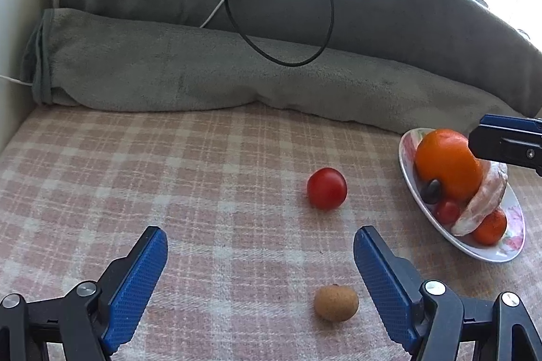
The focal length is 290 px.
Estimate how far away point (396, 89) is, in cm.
30.8
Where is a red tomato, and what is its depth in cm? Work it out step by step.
Pixel: (327, 187)
Edge pixels: (327, 167), (327, 209)
Span in pixels = 209 - 167 = 42 px
Physical span: about 3.3 cm
Depth = focal length * physical span / span in pixels = 290 * 3.3 / 42 = 22.8 cm
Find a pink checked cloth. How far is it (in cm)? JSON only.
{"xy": [231, 354], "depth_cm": 13.3}
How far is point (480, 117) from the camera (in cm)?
34.2
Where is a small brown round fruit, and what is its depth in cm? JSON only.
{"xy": [335, 303], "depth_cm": 14.9}
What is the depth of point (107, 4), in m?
0.26
